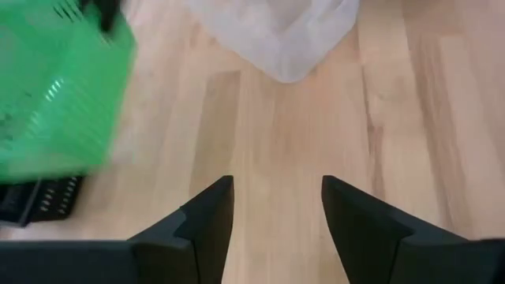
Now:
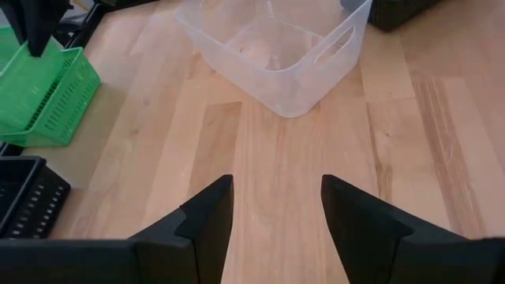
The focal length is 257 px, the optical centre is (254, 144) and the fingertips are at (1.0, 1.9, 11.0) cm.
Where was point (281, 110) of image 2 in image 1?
[279, 76]
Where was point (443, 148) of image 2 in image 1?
[433, 108]
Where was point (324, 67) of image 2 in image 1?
[322, 29]
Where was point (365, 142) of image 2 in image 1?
[359, 105]
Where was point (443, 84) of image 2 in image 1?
[439, 42]
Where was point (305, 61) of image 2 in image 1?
[302, 25]
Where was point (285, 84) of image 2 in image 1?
[282, 51]
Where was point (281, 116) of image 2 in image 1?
[279, 82]
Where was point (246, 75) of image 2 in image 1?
[243, 43]
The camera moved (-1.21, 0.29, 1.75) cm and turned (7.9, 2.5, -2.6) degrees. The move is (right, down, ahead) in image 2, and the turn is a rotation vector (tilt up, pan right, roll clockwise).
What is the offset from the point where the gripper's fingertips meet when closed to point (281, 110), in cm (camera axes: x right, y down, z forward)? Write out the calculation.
Same point in image 1: (279, 76)
Lens distortion: small
Without the rotation = (279, 76) rotated by (-7.9, -2.5, 2.6) degrees = (269, 114)
Parallax in x = 269 - 281 = -12 px
Pixels from centre = 269 - 254 = 15 px
Depth = (focal length · move right - pixels from centre · move ahead) / parallax = (257 · (-1.21) - 15 · 1.75) / (-12) = (-310.97 - 26.25) / (-12) = -337.22 / (-12) = 28.1 cm
Right of the camera = (x - centre x) · depth / focal length = (281 - 254) · 28.1 / 257 = 3.0 cm
Down from the camera = (y - centre y) · depth / focal length = (110 - 144) · 28.1 / 257 = -3.7 cm
From the fingertips = (right, down, depth) - fingertips = (3.0, -3.7, 28.1) - (1.0, 1.9, 11.0) = (2.0, -5.6, 17.1) cm
If I closed now, would that point be between the fingertips? no
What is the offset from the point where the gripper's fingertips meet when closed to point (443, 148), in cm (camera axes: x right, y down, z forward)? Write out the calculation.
Same point in image 1: (433, 108)
Lens distortion: small
Without the rotation = (433, 108) rotated by (-7.9, -2.5, 2.6) degrees = (416, 152)
Parallax in x = 416 - 443 = -27 px
Pixels from centre = 416 - 254 = 162 px
Depth = (focal length · move right - pixels from centre · move ahead) / parallax = (257 · (-1.21) - 162 · 1.75) / (-27) = (-310.97 - 283.5) / (-27) = -594.47 / (-27) = 22.0 cm
Right of the camera ≈ 16.4 cm
Down from the camera ≈ 0.4 cm
From the fingertips = (right, down, depth) - fingertips = (16.4, 0.4, 22.0) - (1.0, 1.9, 11.0) = (15.4, -1.5, 11.0) cm
If I closed now, would that point be between the fingertips? no
